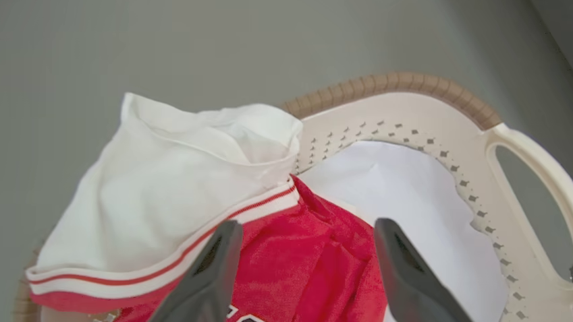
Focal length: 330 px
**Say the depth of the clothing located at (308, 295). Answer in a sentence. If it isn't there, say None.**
I'd estimate 21.9 cm.

